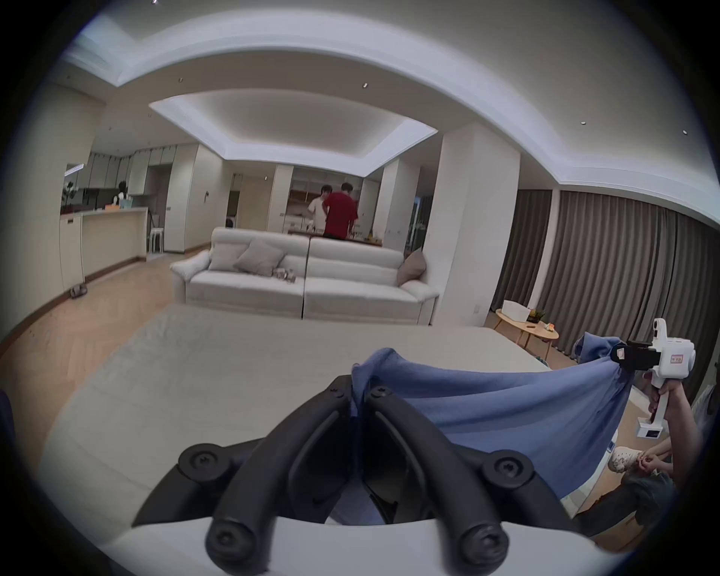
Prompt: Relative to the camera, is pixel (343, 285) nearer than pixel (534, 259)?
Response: Yes.

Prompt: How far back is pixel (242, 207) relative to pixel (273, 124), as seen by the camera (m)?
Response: 2.91 m.

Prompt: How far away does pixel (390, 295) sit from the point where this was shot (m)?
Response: 2.08 m.

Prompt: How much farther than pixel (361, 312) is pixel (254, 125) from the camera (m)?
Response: 0.88 m.

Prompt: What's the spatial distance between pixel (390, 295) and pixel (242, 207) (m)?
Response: 6.08 m.

